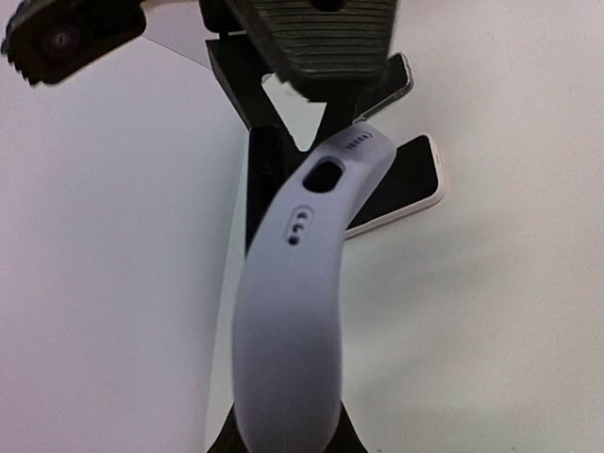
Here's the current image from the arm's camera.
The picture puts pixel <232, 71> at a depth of 11 cm.
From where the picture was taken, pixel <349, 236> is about 35 cm away.
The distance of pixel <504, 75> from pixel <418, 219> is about 17 cm.
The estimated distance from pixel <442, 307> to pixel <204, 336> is 46 cm.
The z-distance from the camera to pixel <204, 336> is 56 cm.
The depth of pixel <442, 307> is 23 cm.
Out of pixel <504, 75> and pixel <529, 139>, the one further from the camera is pixel <504, 75>.
